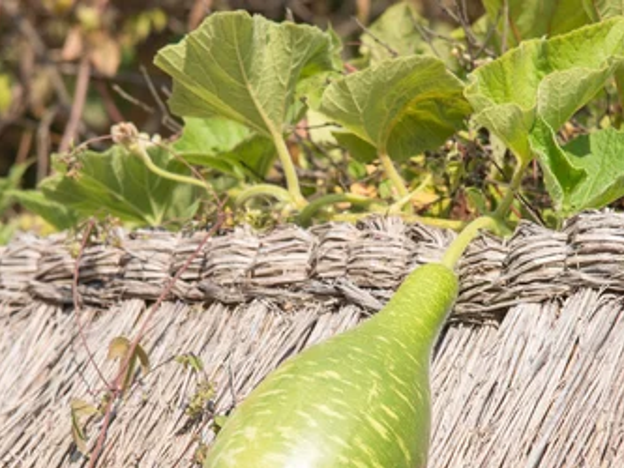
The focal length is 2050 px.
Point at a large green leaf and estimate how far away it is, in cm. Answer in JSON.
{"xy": [244, 68], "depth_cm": 195.4}
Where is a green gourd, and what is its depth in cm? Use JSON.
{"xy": [326, 455], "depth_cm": 161.5}
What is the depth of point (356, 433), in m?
1.635
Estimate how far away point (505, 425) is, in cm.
172.0
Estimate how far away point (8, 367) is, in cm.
203.4
